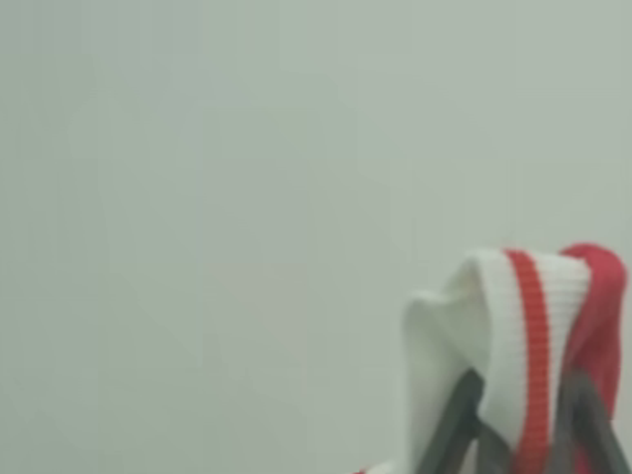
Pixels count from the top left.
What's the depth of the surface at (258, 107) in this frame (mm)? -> 535 millimeters.
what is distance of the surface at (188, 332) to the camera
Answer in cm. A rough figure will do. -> 55 centimeters.
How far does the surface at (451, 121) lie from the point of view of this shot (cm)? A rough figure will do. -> 52 centimeters.
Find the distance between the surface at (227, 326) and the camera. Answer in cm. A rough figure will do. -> 55 centimeters.
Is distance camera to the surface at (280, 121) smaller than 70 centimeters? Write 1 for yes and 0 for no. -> 1
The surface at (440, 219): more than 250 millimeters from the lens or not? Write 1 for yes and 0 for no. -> 1
